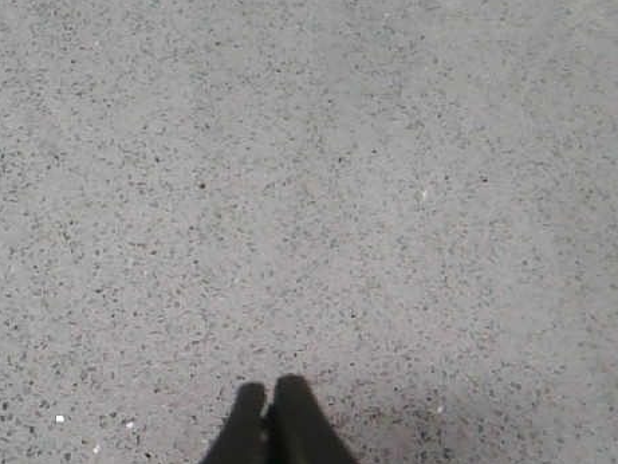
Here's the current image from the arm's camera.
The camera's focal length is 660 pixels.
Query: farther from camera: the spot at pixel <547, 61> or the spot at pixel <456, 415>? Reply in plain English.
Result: Between the spot at pixel <547, 61> and the spot at pixel <456, 415>, the one lying at greater depth is the spot at pixel <547, 61>.
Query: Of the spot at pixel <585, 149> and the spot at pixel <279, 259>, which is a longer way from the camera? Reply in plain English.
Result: For the spot at pixel <585, 149> versus the spot at pixel <279, 259>, the deeper object is the spot at pixel <585, 149>.
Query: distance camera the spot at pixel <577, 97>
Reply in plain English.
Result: The range from the camera to the spot at pixel <577, 97> is 15.7 inches.
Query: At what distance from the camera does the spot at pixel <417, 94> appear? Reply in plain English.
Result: The spot at pixel <417, 94> has a depth from the camera of 14.9 inches.
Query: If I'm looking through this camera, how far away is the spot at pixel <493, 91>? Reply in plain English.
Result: The range from the camera to the spot at pixel <493, 91> is 15.4 inches.
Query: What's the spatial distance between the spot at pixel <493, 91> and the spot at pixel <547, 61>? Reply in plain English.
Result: Going straight from the spot at pixel <493, 91> to the spot at pixel <547, 61> covers 1.8 inches.
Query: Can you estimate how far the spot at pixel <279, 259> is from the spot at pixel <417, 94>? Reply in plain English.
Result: The straight-line distance between the spot at pixel <417, 94> and the spot at pixel <279, 259> is 5.3 inches.
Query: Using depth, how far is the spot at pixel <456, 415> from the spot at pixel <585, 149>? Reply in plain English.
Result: The distance separating the spot at pixel <456, 415> and the spot at pixel <585, 149> is roughly 7.0 inches.
